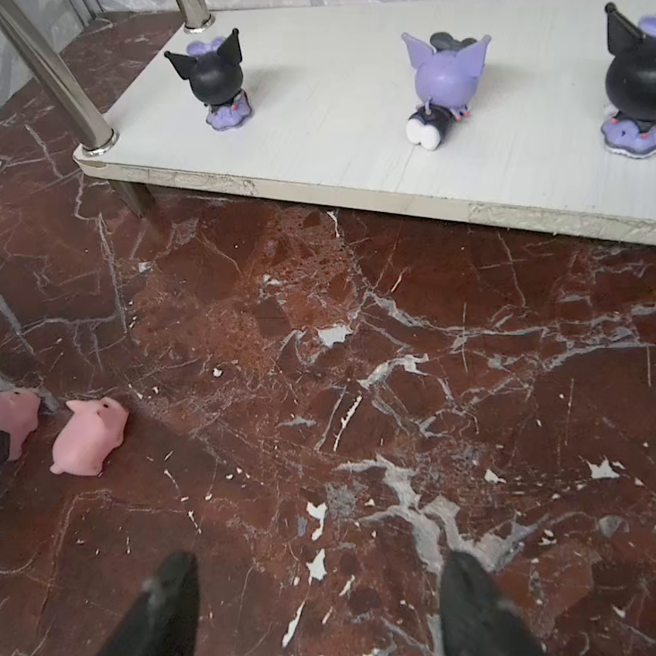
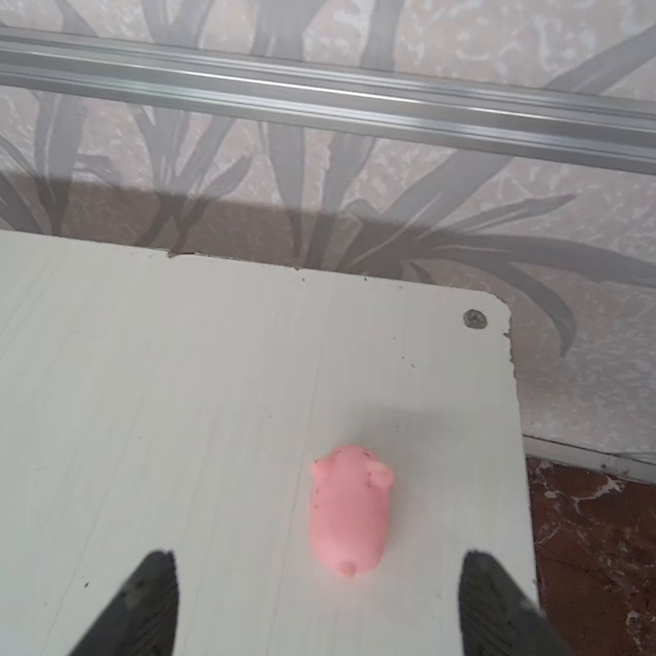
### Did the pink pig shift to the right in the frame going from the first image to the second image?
yes

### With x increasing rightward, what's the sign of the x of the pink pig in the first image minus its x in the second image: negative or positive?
negative

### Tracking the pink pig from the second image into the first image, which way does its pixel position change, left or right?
left

